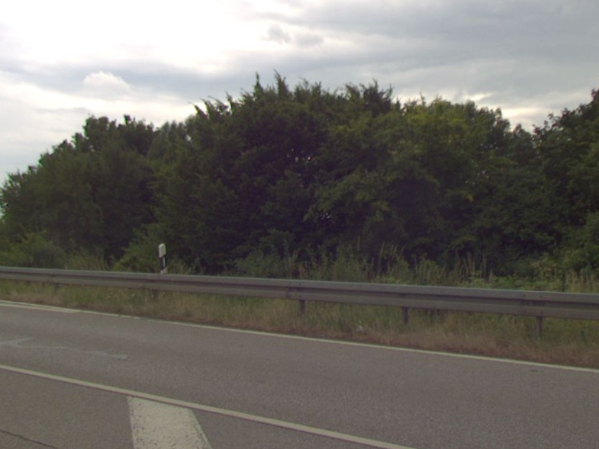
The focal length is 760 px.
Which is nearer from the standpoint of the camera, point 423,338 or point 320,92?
point 423,338

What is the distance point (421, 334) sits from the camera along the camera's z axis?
10308 mm

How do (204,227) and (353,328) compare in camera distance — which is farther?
(204,227)

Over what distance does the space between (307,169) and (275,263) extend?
14.2ft

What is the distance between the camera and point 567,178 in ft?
67.9

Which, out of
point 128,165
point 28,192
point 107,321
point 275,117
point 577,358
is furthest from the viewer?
point 128,165

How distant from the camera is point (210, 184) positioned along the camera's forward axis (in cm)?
2313

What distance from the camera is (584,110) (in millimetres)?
21128

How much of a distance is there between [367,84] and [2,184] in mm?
15258

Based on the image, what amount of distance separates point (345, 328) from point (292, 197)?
10970mm

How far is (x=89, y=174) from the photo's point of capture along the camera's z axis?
34.4 meters

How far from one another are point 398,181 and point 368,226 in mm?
1758

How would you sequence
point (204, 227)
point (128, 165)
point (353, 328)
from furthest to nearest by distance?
1. point (128, 165)
2. point (204, 227)
3. point (353, 328)

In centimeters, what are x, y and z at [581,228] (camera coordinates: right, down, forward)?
(698, 10, 1900)

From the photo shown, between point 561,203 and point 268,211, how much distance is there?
7.97m

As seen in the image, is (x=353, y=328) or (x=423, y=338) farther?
(x=353, y=328)

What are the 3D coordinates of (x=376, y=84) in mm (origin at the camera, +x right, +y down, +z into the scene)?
(2767, -4907, 27551)

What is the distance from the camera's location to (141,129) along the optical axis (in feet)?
155

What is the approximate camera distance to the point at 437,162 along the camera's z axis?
73.4 ft

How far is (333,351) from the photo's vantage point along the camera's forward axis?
381 inches

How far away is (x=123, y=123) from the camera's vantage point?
48581 mm

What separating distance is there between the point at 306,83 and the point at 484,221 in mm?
9698

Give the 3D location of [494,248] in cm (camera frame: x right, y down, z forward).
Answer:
(501, 59, 1973)
